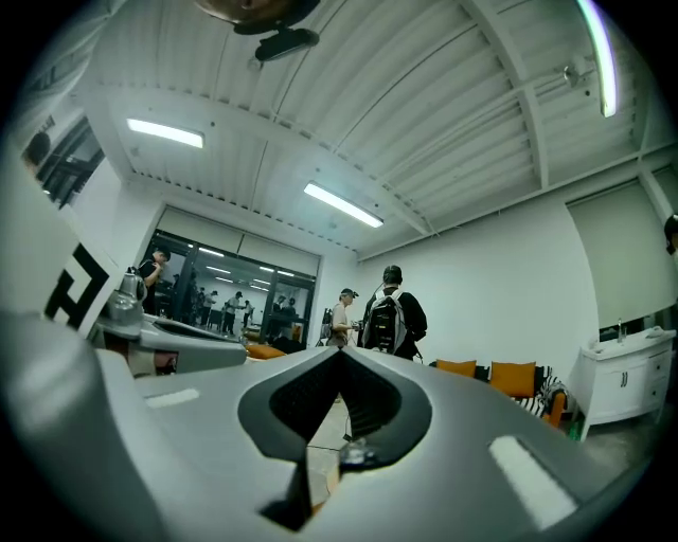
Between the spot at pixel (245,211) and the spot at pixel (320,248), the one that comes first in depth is the spot at pixel (245,211).
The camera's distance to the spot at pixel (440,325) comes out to 2.00 metres.
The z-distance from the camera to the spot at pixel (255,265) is 3.00 metres.
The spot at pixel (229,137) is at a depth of 1.30 metres.
